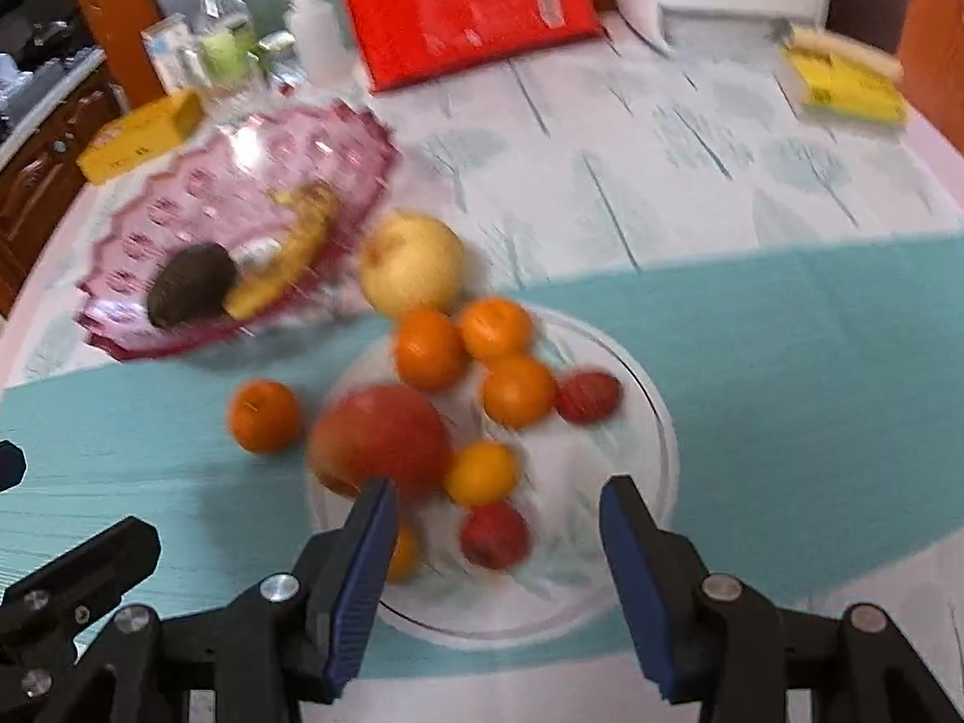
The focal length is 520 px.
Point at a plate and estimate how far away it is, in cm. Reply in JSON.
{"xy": [633, 414], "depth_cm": 28.2}
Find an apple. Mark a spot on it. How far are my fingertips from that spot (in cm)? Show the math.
Where the fingertips would meet: at (502, 494), depth: about 12.9 cm
Apple: at (383, 439), depth: about 22.3 cm
Ahead = object depth - fingertip depth = 22.3 - 12.9 = 9.4 cm
Right of the fingertips: about -5.2 cm
Down from the fingertips: about 0.2 cm
Straight-line distance = sqrt(ahead^2 + right^2 + down^2) = sqrt(9.4^2 + (-5.2)^2 + 0.2^2) = 10.7 cm
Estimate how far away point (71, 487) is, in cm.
28.8
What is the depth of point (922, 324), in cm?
28.8
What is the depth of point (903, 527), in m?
0.22
